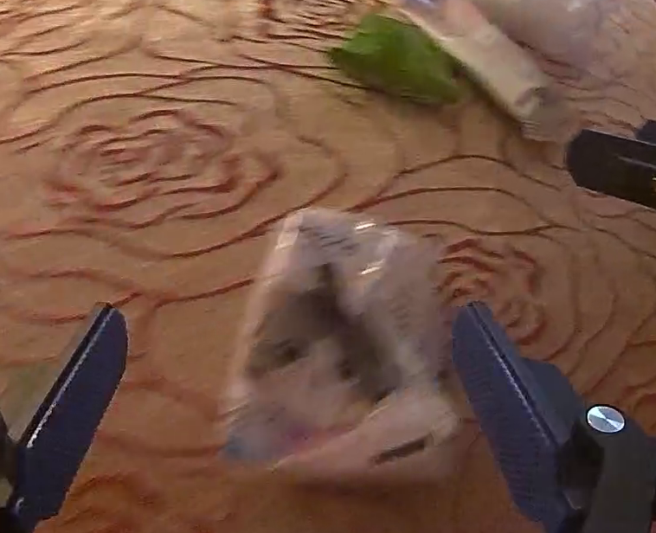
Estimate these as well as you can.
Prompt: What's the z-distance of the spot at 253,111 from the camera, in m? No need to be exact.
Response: 0.21 meters

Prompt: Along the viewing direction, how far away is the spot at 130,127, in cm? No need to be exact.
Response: 19 centimeters

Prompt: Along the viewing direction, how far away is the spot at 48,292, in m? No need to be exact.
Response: 0.15 meters

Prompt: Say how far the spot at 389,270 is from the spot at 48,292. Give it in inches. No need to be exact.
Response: 4 inches

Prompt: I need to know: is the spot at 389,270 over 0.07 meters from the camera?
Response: yes

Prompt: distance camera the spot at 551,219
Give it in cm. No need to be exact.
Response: 21 centimeters

